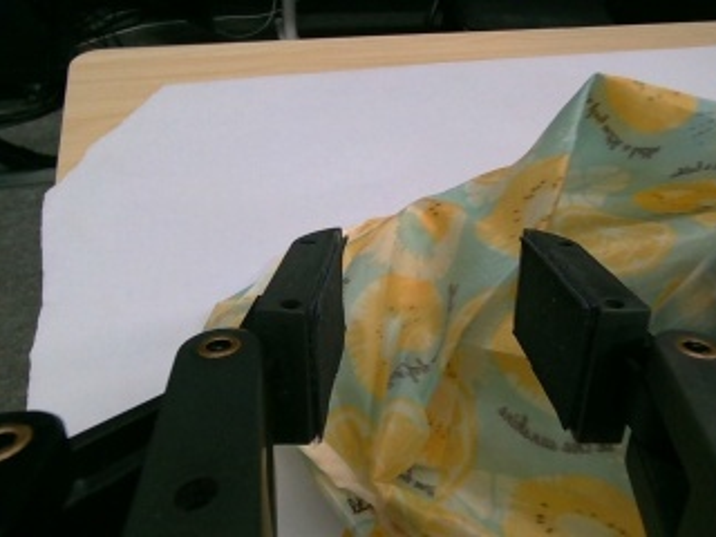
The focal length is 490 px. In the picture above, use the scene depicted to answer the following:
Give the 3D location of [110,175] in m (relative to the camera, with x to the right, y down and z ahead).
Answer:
(-0.149, -0.056, 0.307)

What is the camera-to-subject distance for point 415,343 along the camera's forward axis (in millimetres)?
169

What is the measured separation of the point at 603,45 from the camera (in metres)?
0.497

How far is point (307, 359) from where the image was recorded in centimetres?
8.0

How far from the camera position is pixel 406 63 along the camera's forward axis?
0.439 meters

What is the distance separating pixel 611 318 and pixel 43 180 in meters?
1.391

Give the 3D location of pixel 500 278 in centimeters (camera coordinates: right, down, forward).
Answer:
(4.8, 0.3, 16.2)

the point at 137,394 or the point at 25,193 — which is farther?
the point at 25,193

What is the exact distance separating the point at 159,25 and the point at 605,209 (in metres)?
1.859

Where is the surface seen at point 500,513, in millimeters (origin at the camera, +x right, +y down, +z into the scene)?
(45, 77, 149)

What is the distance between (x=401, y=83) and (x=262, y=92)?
11.0 cm

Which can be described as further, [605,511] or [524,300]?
[605,511]

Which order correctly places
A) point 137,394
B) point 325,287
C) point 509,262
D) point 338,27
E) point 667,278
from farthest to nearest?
point 338,27
point 137,394
point 667,278
point 509,262
point 325,287

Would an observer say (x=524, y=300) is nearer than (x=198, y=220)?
Yes

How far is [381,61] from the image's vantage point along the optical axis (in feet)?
1.449

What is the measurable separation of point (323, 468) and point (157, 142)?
25.1 centimetres

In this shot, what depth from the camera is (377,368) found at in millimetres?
168

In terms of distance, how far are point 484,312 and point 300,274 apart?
0.290 ft

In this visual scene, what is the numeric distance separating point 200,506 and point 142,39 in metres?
1.907

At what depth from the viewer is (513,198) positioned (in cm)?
18.1

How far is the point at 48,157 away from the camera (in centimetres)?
121.2

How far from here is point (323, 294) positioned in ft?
0.279

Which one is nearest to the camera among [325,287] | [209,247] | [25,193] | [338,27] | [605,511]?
[325,287]
